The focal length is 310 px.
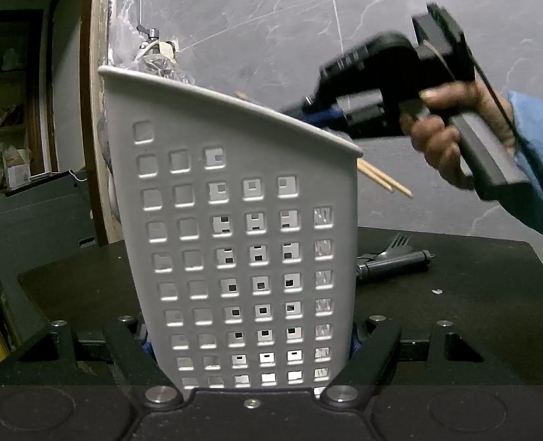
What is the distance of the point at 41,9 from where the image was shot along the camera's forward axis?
119.8 centimetres

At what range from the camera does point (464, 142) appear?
19.4 cm

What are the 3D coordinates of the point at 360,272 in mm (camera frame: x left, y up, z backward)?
(-96, -54, -318)

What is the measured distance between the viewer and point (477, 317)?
0.225 meters

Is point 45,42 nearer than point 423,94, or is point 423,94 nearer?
point 423,94

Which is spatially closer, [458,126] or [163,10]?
[458,126]

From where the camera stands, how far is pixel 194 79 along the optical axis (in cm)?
69.3

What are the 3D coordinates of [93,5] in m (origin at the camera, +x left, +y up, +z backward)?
(0.524, 0.667, -0.658)

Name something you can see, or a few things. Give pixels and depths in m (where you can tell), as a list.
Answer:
- grey marble wall [372, 7]: 0.434 m
- dark table [476, 296]: 0.259 m
- dark-handled utensil [393, 261]: 0.332 m
- white perforated utensil holder [244, 234]

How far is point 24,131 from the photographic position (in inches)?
53.91

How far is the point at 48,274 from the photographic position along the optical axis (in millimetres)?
378

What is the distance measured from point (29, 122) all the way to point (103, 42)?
117.9 centimetres

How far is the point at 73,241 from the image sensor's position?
999 millimetres

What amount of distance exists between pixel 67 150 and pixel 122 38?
37.95 inches

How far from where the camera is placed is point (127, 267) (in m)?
0.409

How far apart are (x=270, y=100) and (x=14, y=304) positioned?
1.076 m

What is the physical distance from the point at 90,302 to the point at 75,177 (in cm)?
91.1

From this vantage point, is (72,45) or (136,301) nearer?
(136,301)
